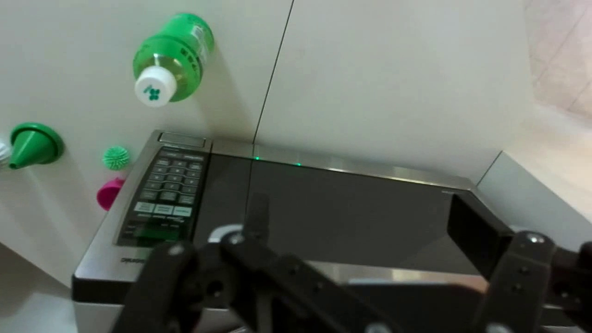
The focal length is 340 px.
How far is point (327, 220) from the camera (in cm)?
43.5
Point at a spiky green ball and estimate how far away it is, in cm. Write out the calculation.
Location: (116, 158)
Opposite edges: (116, 146), (116, 170)
Span in the image = 170 - 146 = 24 px
Actual span ≈ 3.9 cm
Depth = focal length * actual span / span in the image = 340 * 3.9 / 24 = 55.2 cm
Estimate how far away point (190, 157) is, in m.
0.467
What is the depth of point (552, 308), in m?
0.391
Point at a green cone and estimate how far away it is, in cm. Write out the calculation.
Location: (36, 145)
Opposite edges: (36, 123), (36, 164)
Span in the image = 164 - 123 = 41 px
Actual span ≈ 6.3 cm
Depth = focal length * actual span / span in the image = 340 * 6.3 / 41 = 52.2 cm
